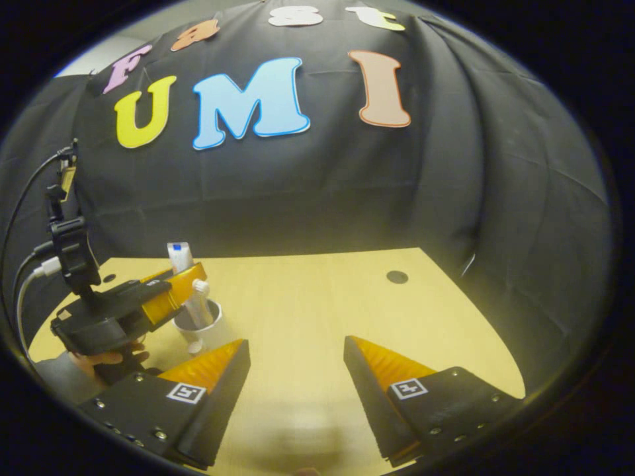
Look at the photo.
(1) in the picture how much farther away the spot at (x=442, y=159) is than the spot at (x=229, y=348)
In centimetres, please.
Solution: 43.9 cm
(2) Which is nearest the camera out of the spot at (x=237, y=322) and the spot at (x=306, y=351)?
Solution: The spot at (x=306, y=351)
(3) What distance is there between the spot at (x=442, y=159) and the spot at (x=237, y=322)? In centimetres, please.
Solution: 76.4 cm
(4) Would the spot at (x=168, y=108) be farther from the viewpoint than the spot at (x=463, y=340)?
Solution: Yes
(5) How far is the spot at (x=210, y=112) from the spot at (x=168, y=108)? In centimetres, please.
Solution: 19.2 cm
